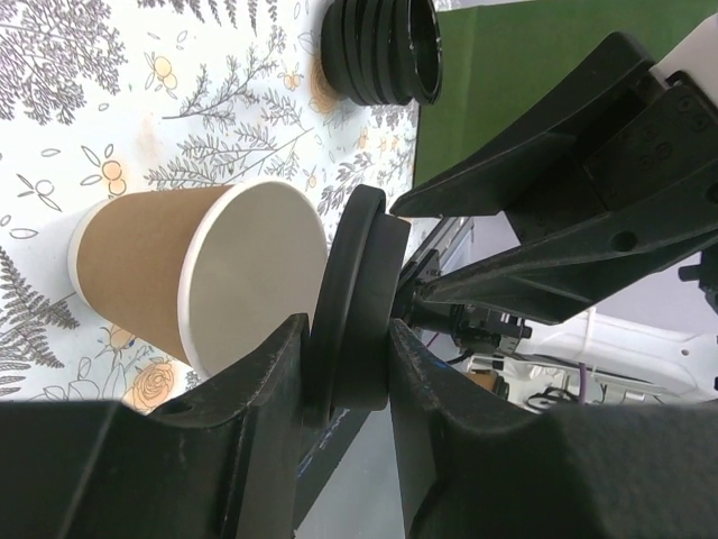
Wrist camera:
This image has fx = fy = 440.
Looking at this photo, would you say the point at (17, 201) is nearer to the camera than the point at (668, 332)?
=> yes
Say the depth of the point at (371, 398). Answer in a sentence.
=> The distance between the lens and the point at (371, 398) is 12.9 centimeters.
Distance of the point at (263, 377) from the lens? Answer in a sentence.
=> The point at (263, 377) is at a depth of 9.1 centimeters.
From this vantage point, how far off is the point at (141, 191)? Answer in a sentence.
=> The distance between the lens and the point at (141, 191) is 22.3 centimeters.
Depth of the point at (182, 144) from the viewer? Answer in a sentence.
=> The camera depth at the point at (182, 144) is 24.0 centimeters.
